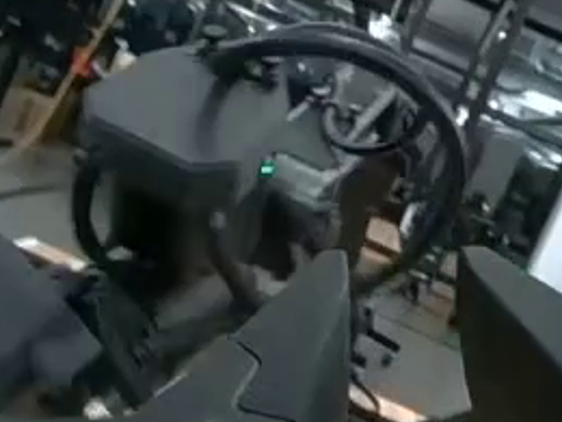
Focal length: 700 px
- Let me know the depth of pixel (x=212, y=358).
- 0.07 m.
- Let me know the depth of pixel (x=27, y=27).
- 4.49 m.
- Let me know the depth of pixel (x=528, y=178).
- 4.61 m.
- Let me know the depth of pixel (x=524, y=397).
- 0.08 m.
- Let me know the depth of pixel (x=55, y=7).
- 4.50 m.
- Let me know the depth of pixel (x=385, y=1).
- 4.52 m.
